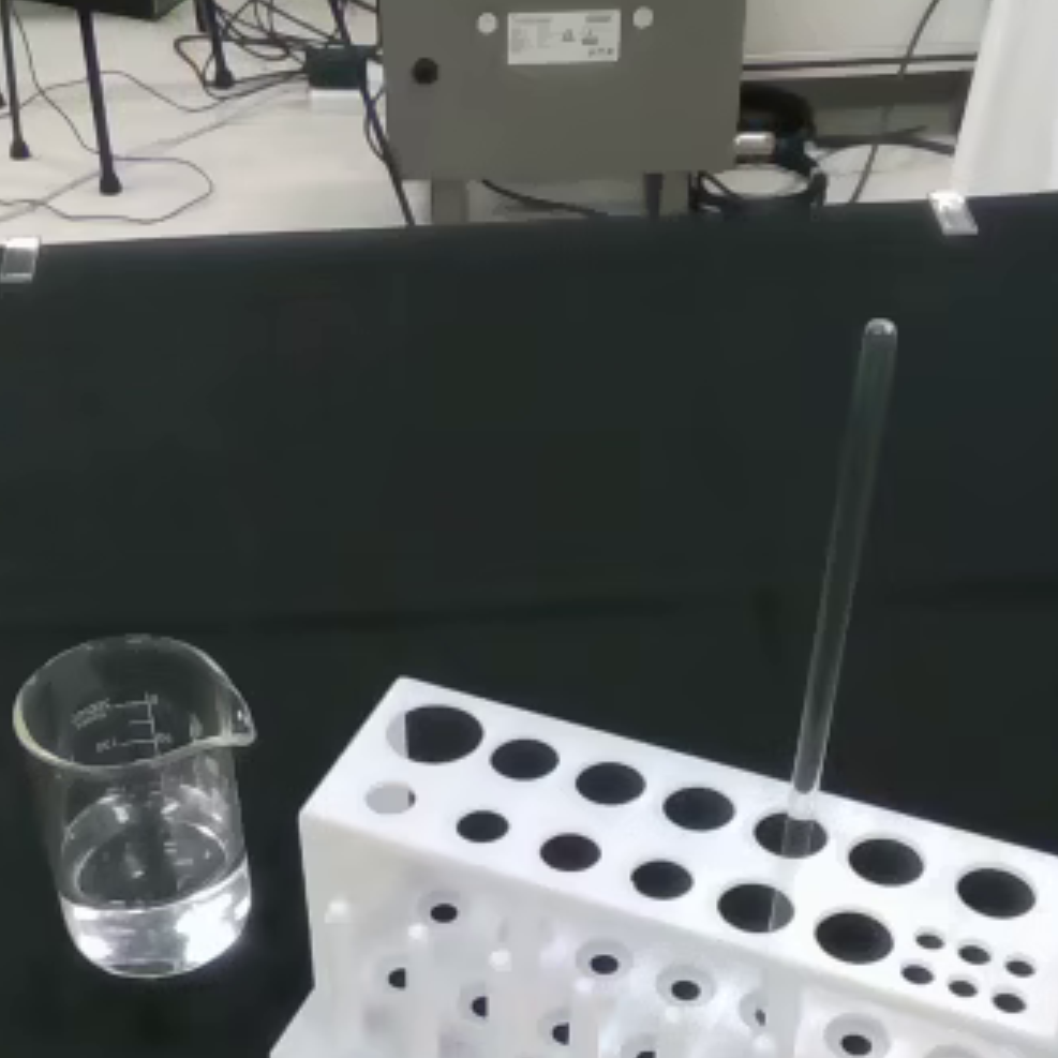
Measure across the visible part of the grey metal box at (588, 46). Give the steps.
Physical size ≈ 43.5 cm
Endpoints: (384, 46), (741, 46)
Apparent size = 741 − 384 = 357 px
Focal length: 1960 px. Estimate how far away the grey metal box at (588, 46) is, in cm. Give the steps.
Distance = focal length × physical size / apparent size = 1960 × 43.5 / 357 = 238.8 cm
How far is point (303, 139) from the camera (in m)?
2.855
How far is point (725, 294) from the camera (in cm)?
100.4
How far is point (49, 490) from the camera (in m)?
0.888
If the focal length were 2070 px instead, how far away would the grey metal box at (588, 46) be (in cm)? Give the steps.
Distance = focal length × physical size / apparent size = 2070 × 43.5 / 357 = 252.2 cm
